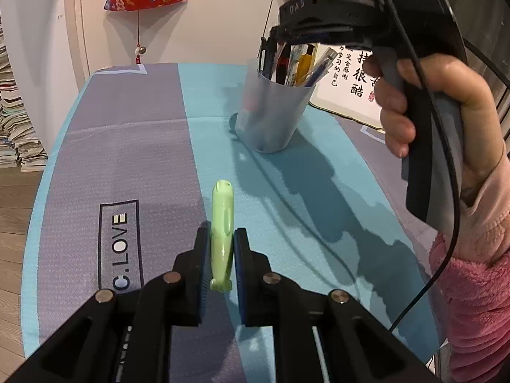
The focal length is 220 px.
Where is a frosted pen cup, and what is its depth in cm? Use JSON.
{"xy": [272, 108], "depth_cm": 21.2}
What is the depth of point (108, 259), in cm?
15.9
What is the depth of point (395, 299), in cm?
16.2
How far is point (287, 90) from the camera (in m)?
0.19
